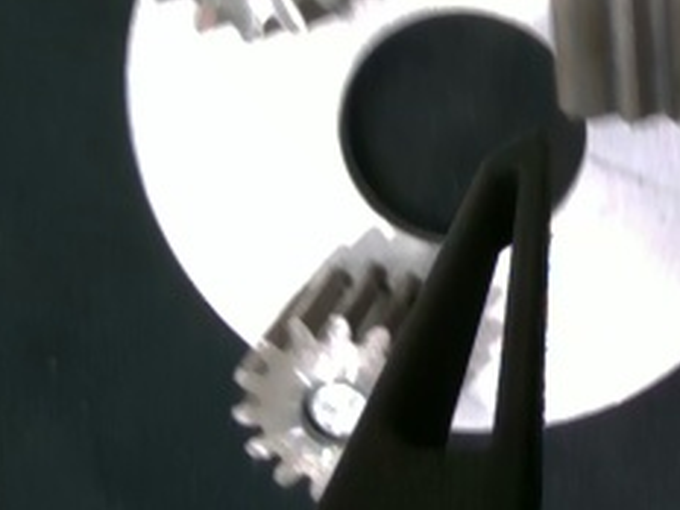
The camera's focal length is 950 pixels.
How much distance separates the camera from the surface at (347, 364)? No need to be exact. It's roughly 18cm from the lens.
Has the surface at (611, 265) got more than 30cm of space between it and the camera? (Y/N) N
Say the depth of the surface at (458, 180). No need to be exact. The camera is 20cm from the surface at (458, 180).
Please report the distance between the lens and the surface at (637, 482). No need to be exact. The depth is 22cm.
